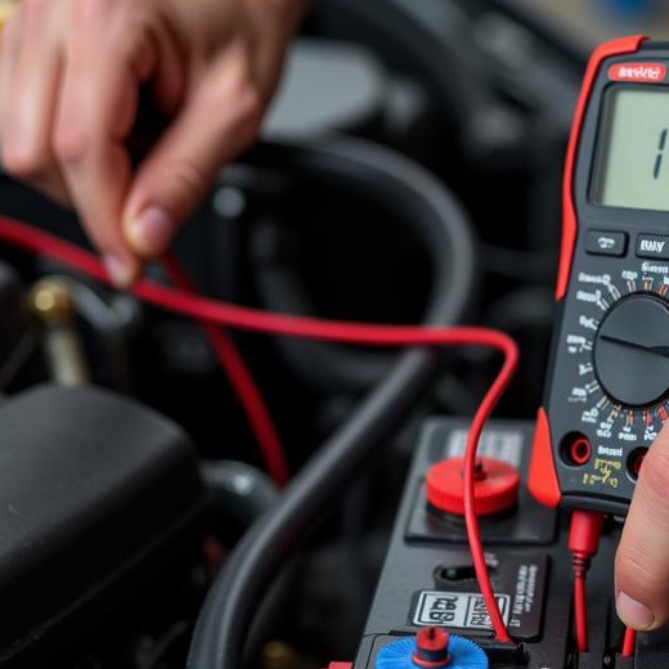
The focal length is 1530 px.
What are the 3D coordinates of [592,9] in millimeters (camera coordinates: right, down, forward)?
(688, -868, 4043)

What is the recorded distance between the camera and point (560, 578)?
555 mm

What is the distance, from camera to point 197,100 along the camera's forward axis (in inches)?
31.3

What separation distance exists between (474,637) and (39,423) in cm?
23

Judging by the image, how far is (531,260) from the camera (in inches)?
42.9

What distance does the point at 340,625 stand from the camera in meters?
0.81

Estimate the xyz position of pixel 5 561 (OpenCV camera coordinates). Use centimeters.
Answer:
(-12, 8, 55)

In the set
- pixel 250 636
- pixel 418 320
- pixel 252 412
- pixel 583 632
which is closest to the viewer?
pixel 583 632

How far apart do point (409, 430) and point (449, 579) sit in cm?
33

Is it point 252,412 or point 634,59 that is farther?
point 252,412

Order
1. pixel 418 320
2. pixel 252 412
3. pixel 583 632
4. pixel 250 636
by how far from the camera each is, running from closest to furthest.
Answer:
pixel 583 632 < pixel 250 636 < pixel 252 412 < pixel 418 320

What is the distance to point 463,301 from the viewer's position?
0.80 m

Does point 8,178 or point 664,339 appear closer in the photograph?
point 664,339

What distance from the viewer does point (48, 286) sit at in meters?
0.83

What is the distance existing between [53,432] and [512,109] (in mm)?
638

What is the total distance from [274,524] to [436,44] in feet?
2.19

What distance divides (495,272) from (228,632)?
0.58m

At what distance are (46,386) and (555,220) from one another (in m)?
0.52

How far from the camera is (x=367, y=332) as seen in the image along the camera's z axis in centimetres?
74

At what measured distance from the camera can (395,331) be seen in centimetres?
74

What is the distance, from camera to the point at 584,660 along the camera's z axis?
1.65ft

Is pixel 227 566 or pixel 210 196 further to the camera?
pixel 210 196

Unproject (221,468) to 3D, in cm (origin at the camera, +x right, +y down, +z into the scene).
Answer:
(-5, 7, 75)
